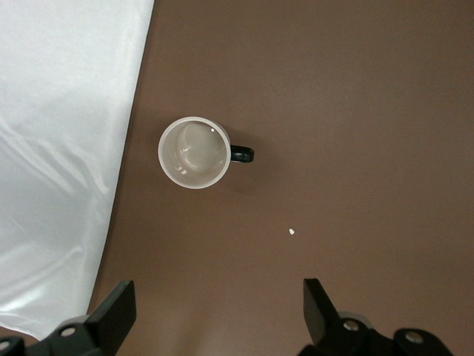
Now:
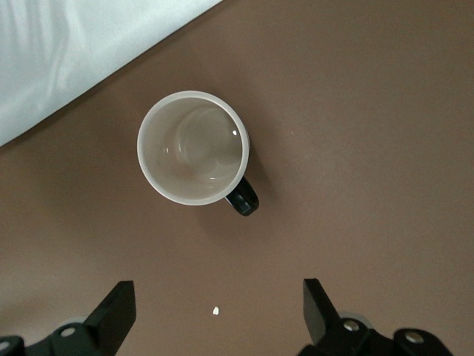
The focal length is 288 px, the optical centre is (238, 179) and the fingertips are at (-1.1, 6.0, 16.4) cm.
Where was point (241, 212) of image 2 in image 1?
[246, 161]
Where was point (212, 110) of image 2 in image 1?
[187, 127]
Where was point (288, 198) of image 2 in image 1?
[268, 133]
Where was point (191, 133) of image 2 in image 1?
[188, 149]
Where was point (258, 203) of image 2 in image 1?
[252, 149]
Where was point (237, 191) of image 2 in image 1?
[233, 152]
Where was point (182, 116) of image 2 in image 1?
[176, 142]
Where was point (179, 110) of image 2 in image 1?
[172, 140]
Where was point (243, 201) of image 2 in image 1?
[243, 155]
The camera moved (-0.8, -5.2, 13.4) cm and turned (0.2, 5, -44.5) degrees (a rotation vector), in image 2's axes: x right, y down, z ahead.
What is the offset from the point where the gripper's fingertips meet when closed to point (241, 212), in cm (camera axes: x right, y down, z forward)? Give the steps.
Match in image 1: (246, 161)
Lens distortion: small
Without the rotation = (246, 161) rotated by (-0.2, -5, 44.5) degrees = (233, 163)
Shift in y = 163 − 212 = -49 px
Pixels from centre = 163 − 179 = -16 px
Depth = (focal length × move down − pixels from centre × move ahead) / shift = (288 × (-5.2) − (-16) × 13.4) / (-49) = (-1497.6 − (-214.4)) / (-49) = -1283.2 / (-49) = 26.2 cm
Right of the camera = (x − centre x) × depth / focal length = (241 − 238) × 26.2 / 288 = 0.3 cm
Down from the camera = (y − centre y) × depth / focal length = (212 − 179) × 26.2 / 288 = 3.0 cm
From the fingertips = (right, down, depth) − fingertips = (0.3, 3.0, 26.2) − (-1.1, 6.0, 16.4) = (1.4, -3.0, 9.8) cm
Between the fingers? no
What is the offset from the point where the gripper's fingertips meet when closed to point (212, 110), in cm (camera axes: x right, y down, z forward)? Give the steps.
Match in image 1: (187, 127)
Lens distortion: small
Without the rotation = (187, 127) rotated by (-0.2, -5, 44.5) degrees = (215, 97)
Shift in y = 97 − 110 = -13 px
Pixels from centre = 97 − 179 = -82 px
Depth = (focal length × move down − pixels from centre × move ahead) / shift = (288 × (-5.2) − (-82) × 13.4) / (-13) = (-1497.6 − (-1098.8)) / (-13) = -398.8 / (-13) = 30.7 cm
Right of the camera = (x − centre x) × depth / focal length = (212 − 238) × 30.7 / 288 = -2.8 cm
Down from the camera = (y − centre y) × depth / focal length = (110 − 179) × 30.7 / 288 = -7.4 cm
From the fingertips = (right, down, depth) − fingertips = (-2.8, -7.4, 30.7) − (-1.1, 6.0, 16.4) = (-1.7, -13.4, 14.3) cm
Between the fingers? no
